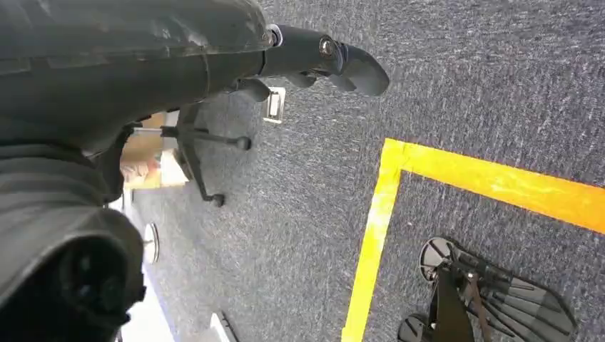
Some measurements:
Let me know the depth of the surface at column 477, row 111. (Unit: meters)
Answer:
It's about 0.584 meters away.
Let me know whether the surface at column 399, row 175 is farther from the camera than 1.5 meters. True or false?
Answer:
false
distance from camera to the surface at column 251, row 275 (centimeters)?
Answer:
About 133.2 centimeters from the camera.
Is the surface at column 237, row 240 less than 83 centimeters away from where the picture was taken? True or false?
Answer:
false
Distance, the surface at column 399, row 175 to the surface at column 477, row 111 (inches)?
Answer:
roughly 8.6 inches
